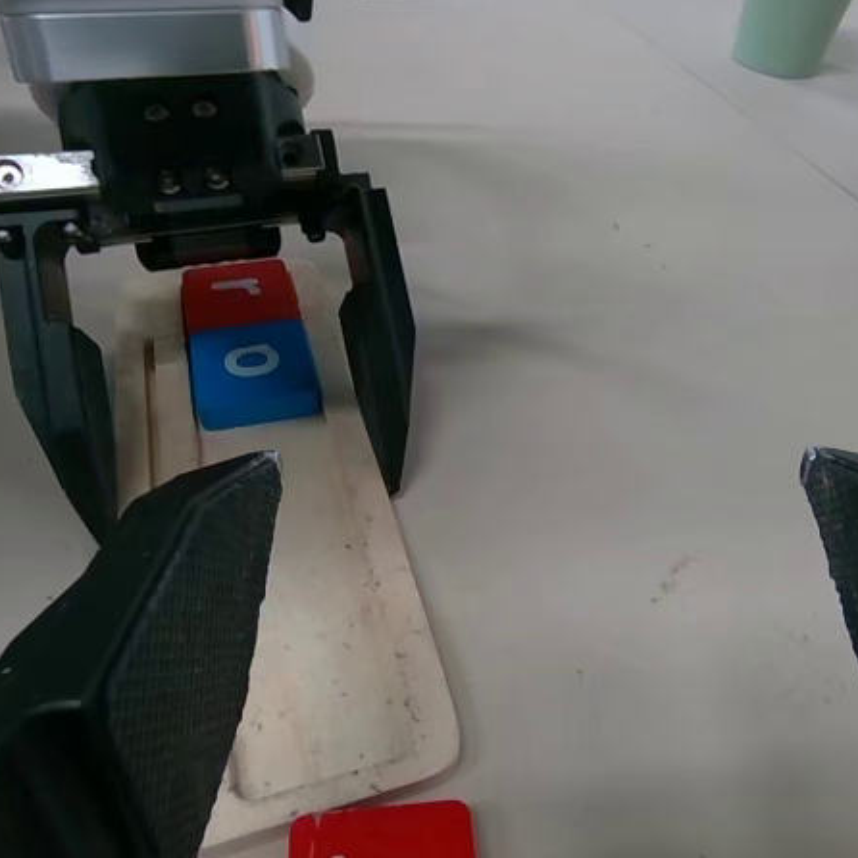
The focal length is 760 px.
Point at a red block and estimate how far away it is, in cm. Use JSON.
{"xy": [247, 291], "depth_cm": 22.1}
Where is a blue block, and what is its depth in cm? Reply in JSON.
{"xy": [252, 372], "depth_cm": 19.7}
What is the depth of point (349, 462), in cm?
18.6
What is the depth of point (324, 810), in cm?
13.3
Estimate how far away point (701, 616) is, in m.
0.168
